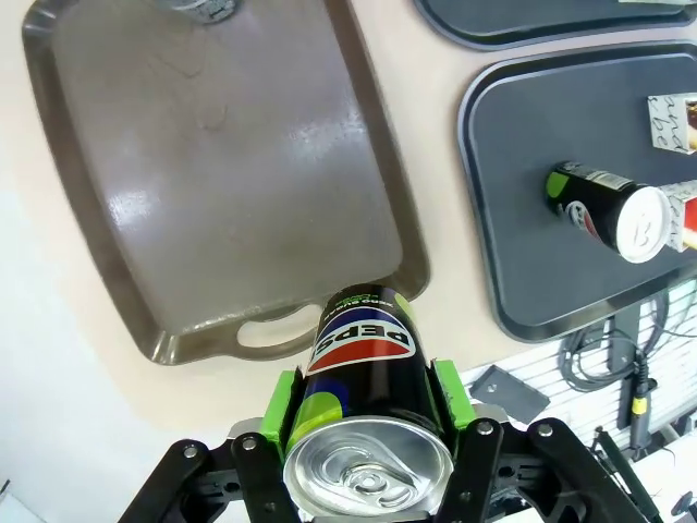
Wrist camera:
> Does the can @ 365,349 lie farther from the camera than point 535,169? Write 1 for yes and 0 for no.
0
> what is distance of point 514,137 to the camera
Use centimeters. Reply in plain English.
In this image, the depth of point 514,137 is roughly 29.8 cm.
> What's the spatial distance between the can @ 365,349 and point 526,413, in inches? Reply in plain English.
The can @ 365,349 and point 526,413 are 23.4 in apart.
